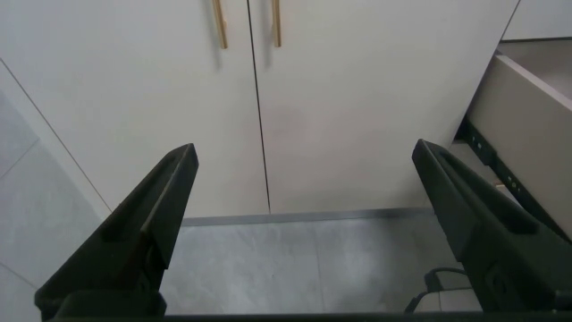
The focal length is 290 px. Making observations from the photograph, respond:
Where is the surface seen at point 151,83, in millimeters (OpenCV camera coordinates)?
(-229, -137, 494)

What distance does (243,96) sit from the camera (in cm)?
51.7

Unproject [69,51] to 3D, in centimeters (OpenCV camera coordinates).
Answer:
(-34.2, -17.7, 45.3)

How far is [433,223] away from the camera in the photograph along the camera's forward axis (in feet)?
2.755

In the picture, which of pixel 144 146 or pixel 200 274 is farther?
pixel 200 274

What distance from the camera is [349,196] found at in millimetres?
718

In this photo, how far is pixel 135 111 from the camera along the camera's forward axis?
0.529m

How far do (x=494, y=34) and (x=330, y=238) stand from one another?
22.91 inches

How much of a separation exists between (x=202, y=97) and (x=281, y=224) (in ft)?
1.512

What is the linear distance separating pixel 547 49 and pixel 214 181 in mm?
670

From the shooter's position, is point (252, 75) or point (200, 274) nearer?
point (252, 75)

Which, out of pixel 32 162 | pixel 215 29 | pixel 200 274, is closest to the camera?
pixel 215 29

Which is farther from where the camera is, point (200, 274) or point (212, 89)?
point (200, 274)

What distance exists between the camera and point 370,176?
0.673 meters

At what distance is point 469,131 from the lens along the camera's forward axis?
23.86 inches

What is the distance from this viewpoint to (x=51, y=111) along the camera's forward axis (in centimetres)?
52.3

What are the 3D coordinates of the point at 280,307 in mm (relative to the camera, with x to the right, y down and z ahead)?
(-13, 344, 690)

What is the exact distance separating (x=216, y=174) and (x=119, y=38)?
318 millimetres

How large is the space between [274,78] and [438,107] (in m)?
0.318

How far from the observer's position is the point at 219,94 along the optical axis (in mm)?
512

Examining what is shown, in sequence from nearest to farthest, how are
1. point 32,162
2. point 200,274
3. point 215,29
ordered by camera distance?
point 215,29, point 32,162, point 200,274

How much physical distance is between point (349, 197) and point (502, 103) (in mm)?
365

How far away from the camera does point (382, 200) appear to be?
2.419 ft
